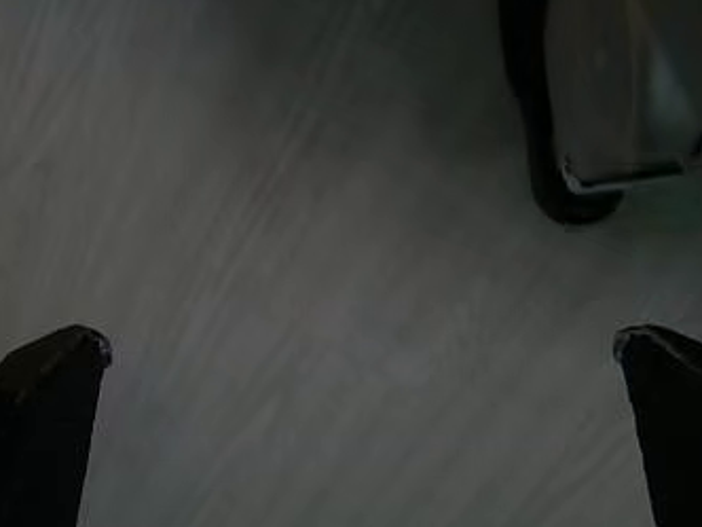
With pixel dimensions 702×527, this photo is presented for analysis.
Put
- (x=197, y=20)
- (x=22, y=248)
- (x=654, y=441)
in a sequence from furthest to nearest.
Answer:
(x=22, y=248) > (x=197, y=20) > (x=654, y=441)

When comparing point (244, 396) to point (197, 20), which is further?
point (244, 396)

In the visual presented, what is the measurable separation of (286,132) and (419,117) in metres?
0.087

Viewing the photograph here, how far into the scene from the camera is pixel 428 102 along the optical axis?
0.555 m

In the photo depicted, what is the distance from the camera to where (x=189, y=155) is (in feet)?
1.890

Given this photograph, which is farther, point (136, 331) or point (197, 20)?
point (136, 331)

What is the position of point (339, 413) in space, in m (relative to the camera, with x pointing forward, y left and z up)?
(0.644, 0.009, -0.112)

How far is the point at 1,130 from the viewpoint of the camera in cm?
57.6

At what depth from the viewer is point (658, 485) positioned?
0.345 feet

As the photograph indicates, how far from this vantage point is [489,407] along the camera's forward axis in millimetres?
631

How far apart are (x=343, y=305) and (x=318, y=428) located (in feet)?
0.341

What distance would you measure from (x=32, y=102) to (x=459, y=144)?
0.933ft

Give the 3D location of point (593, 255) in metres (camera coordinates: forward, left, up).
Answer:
(0.587, -0.161, 0.006)

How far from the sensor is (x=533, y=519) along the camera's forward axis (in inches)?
26.14

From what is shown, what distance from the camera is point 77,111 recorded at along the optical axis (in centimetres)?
56.7

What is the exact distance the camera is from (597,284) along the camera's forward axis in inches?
23.38

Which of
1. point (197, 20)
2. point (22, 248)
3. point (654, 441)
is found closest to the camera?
point (654, 441)

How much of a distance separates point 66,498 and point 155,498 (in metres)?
0.626

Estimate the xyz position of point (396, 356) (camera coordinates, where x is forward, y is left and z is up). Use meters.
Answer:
(0.622, -0.032, -0.067)

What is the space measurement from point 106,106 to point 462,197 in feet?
0.797

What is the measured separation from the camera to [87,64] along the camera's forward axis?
553mm

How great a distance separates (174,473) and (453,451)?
0.218m
